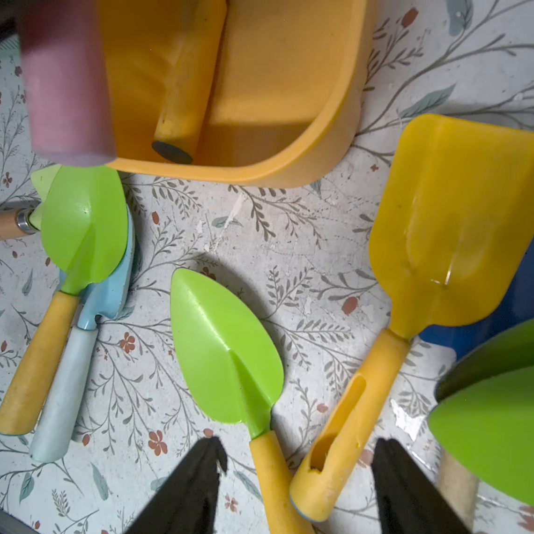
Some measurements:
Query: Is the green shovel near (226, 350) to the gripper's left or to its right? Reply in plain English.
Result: With respect to the fingers, the green shovel near (226, 350) is located on the left.
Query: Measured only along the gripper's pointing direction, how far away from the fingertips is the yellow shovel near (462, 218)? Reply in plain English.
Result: The gripper's remaining advance to be level with the yellow shovel near (462, 218) is 0.086 m.
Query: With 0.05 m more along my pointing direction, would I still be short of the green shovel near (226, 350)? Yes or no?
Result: yes
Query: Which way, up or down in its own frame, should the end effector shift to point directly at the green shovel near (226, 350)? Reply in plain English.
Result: For pointing at the green shovel near (226, 350), the required vertical shift in the gripper frame is down.
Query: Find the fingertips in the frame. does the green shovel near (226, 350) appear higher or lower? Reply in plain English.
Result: The green shovel near (226, 350) is higher in the frame.
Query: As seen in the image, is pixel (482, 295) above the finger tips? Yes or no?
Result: Yes.
